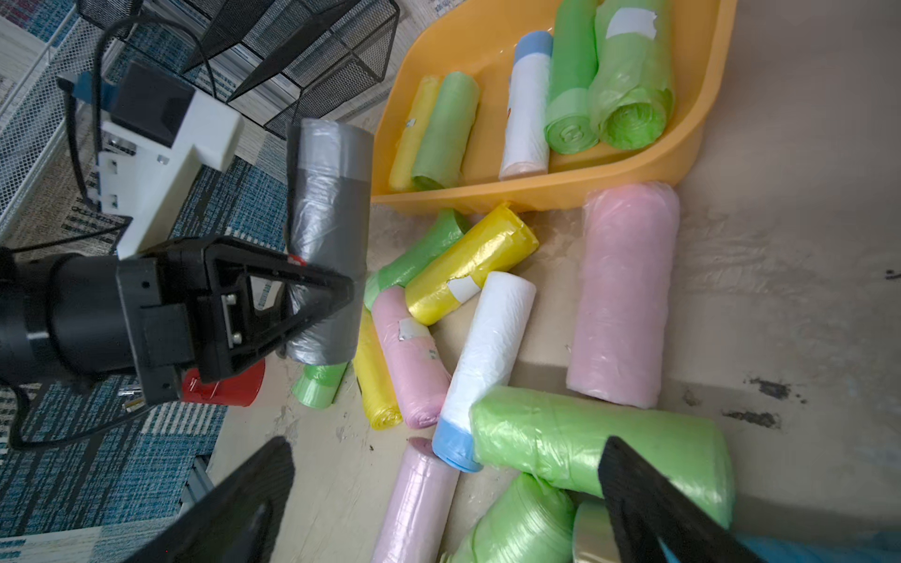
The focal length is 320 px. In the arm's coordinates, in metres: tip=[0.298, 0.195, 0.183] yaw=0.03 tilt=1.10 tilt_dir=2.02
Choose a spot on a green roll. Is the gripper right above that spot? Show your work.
Green roll: pixel (539, 432)
Going straight down, the gripper lands at: (581, 461)
Gap right in the image ≈ -0.022 m
Gap up in the image ≈ 0.014 m
Image right, in the arm's axes = (cos(yaw), sin(yaw)) = (cos(0.03), sin(0.03)) = (1.000, 0.030)
Image up, in the arm's axes = (-sin(yaw), cos(yaw)) = (-0.030, 1.000)
Move = gap right × image right + gap up × image up = -0.022 × (1.000, 0.030) + 0.014 × (-0.030, 1.000) = (-0.022, 0.013) m
Goal = tip + move = (0.298, 0.195) + (-0.022, 0.013) = (0.276, 0.208) m
Distance to move = √((-0.022)² + 0.013²) = 0.026 m
Lined up (within 0.02 m)? 0.026 ≥ 0.02, so no
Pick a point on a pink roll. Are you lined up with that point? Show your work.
Pink roll: pixel (614, 370)
Going straight down, the gripper lands at: (581, 461)
Gap right in the image ≈ 0.027 m
Gap up in the image ≈ 0.044 m
Image right, in the arm's axes = (cos(yaw), sin(yaw)) = (cos(0.03), sin(0.03)) = (1.000, 0.030)
Image up, in the arm's axes = (-sin(yaw), cos(yaw)) = (-0.030, 1.000)
Move = gap right × image right + gap up × image up = 0.027 × (1.000, 0.030) + 0.044 × (-0.030, 1.000) = (0.026, 0.045) m
Goal = tip + move = (0.298, 0.195) + (0.026, 0.045) = (0.324, 0.240) m
Distance to move = √(0.026² + 0.045²) = 0.052 m
Lined up (within 0.02 m)? 0.052 ≥ 0.02, so no
